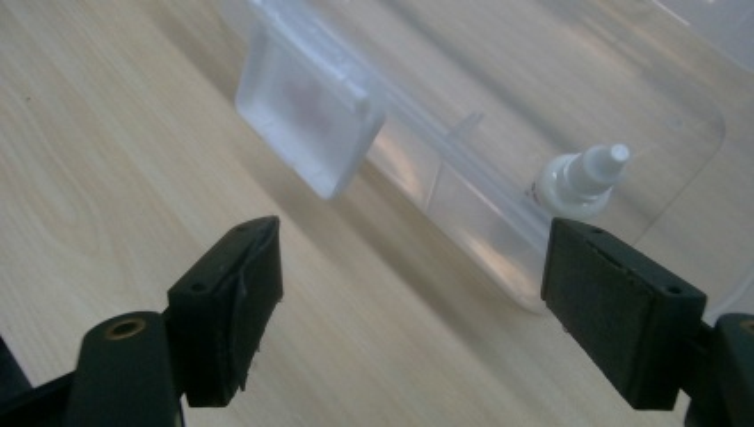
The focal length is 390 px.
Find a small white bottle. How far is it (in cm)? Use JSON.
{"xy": [571, 189], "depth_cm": 15.9}
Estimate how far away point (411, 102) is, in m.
0.239
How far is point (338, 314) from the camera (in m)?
0.207
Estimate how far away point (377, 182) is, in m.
0.226
